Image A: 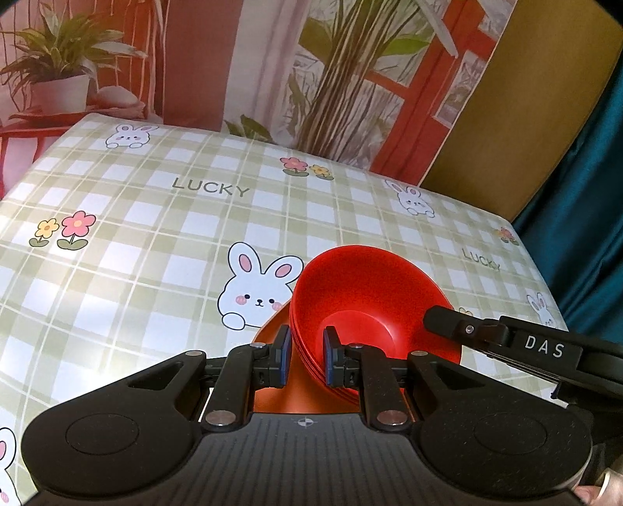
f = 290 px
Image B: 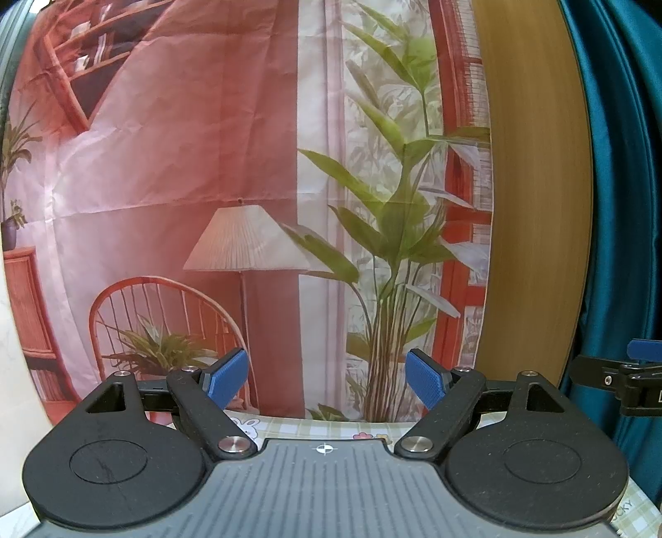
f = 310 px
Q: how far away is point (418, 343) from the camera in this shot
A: 0.600 metres
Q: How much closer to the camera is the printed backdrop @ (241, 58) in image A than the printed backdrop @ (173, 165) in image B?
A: 0.164 metres
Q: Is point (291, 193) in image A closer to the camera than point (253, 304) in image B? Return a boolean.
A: True
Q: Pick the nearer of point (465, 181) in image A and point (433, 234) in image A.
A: Point (433, 234) in image A
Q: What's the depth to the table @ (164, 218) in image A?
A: 0.264 metres
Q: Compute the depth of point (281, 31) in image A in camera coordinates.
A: 0.307 metres
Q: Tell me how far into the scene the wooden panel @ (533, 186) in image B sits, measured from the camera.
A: 0.516 metres
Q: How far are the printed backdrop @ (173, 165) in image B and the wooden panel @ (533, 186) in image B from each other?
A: 0.718 metres
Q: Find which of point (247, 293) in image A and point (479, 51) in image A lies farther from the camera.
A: Point (479, 51) in image A
